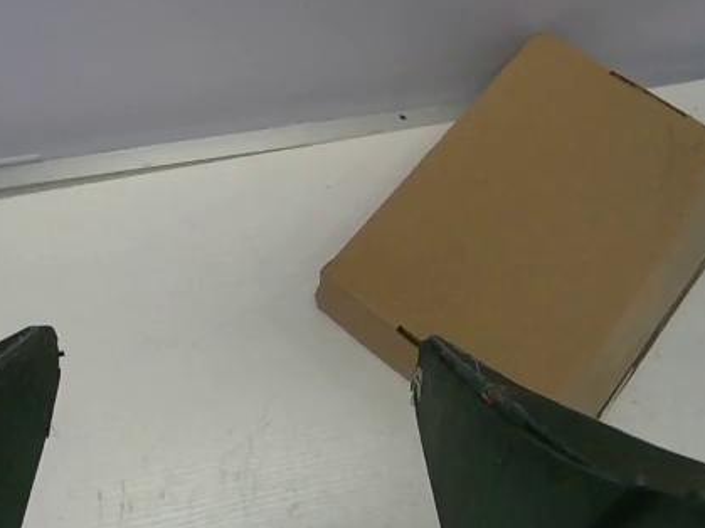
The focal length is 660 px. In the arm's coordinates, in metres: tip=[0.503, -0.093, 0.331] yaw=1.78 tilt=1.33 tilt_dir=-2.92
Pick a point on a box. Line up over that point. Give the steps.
Box: pixel (545, 239)
Spot straight below the gripper: (268, 501)
Gap right in the picture ≈ 0.179 m
Gap up in the picture ≈ 0.152 m
Picture right, in the arm's axes = (cos(yaw), sin(yaw)) = (cos(1.78), sin(1.78)) = (-0.208, 0.978)
Picture up, in the arm's axes = (-sin(yaw), cos(yaw)) = (-0.978, -0.208)
Move = gap right × picture right + gap up × picture up = 0.179 × (-0.208, 0.978) + 0.152 × (-0.978, -0.208) = (-0.186, 0.143) m
Goal = tip + move = (0.503, -0.093) + (-0.186, 0.143) = (0.317, 0.050) m
Distance to move = √((-0.186)² + 0.143²) = 0.235 m
Lined up before moving (within 0.02 m)? 0.235 ≥ 0.02, so no
